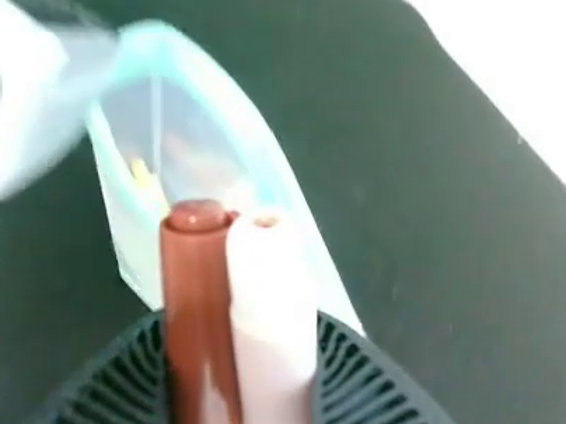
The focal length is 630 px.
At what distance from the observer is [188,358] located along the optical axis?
0.109 meters

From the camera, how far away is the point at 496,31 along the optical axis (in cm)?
49.0

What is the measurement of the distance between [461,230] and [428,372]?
0.366ft

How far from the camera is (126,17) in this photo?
0.473 m

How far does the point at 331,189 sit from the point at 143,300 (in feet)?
0.509

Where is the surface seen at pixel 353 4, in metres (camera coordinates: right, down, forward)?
(0.060, -0.177, 0.542)

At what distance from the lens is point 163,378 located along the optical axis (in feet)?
0.350

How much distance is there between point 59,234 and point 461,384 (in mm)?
269

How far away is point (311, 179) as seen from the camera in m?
0.452

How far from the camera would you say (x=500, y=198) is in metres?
0.489

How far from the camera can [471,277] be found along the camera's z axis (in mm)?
451

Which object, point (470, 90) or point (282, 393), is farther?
point (470, 90)

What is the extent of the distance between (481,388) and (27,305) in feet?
0.933

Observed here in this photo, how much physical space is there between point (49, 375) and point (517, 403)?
28.9 centimetres

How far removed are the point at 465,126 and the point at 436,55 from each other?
7.2 centimetres

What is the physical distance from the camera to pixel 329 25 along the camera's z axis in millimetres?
525

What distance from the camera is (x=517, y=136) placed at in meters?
0.519

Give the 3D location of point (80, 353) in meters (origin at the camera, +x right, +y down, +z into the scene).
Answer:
(-0.114, 0.079, 0.356)

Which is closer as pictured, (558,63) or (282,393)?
(282,393)

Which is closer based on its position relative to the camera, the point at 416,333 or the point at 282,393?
the point at 282,393

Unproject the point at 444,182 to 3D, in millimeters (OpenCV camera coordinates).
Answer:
(121, -22, 482)
